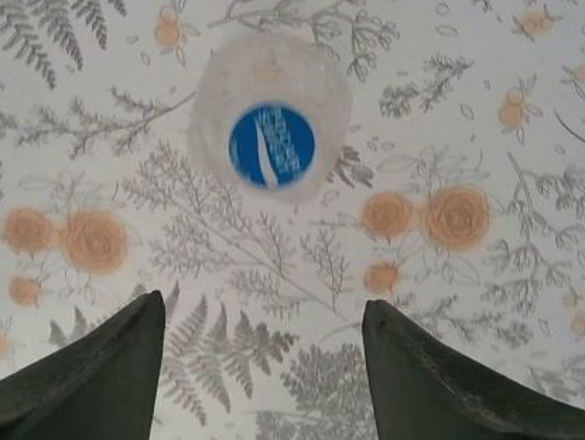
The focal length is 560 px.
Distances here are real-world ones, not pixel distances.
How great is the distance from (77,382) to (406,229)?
0.269 meters

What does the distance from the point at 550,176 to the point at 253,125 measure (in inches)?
6.82

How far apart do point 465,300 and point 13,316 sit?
284 millimetres

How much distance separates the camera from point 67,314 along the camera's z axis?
343mm

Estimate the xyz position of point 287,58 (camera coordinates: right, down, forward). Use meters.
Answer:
(-0.003, -0.088, 0.307)

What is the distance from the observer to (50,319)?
34.4cm

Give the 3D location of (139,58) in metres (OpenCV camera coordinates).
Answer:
(-0.085, -0.089, 0.305)

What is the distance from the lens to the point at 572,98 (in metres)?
0.316

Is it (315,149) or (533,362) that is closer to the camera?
(315,149)

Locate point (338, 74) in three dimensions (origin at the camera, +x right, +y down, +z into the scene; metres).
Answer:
(0.025, -0.080, 0.310)

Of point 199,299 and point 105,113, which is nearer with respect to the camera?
point 105,113

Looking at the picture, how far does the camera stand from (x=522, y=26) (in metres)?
0.306

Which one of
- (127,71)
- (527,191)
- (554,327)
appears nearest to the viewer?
(127,71)

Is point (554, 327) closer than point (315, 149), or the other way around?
point (315, 149)

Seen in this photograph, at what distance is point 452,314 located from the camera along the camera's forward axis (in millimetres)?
347

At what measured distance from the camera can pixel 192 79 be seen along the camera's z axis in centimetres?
30.9

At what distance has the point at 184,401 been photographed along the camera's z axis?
359 millimetres

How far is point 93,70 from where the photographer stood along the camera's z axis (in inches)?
12.06

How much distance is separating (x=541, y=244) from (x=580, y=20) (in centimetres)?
12.5

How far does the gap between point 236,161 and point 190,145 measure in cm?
3.0

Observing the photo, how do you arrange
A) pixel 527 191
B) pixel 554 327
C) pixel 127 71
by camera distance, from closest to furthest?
pixel 127 71 < pixel 527 191 < pixel 554 327

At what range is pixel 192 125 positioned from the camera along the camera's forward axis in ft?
1.033

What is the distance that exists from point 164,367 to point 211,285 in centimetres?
6.5
